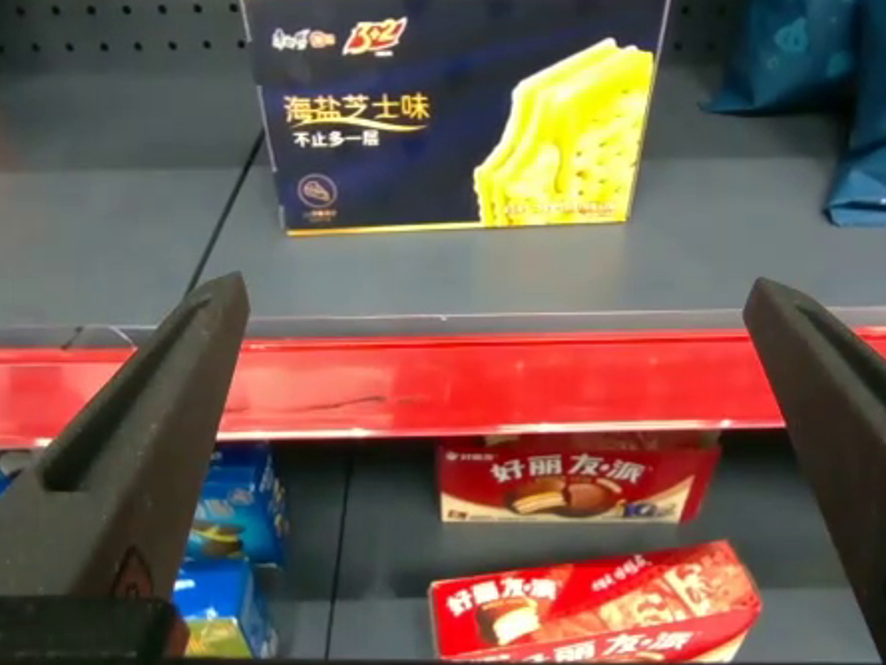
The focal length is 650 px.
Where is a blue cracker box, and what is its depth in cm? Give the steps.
Position in the image: (454, 102)
Endpoints: (261, 105), (653, 92)
Apparent size = sqrt((653 - 261)**2 + (105 - 92)**2) = 392 px
Real size ~ 16.7 cm
Distance = focal length * real size / apparent size = 650 * 16.7 / 392 = 27.7 cm
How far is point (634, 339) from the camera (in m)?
0.264
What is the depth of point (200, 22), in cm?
48.7
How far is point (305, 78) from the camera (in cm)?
26.7
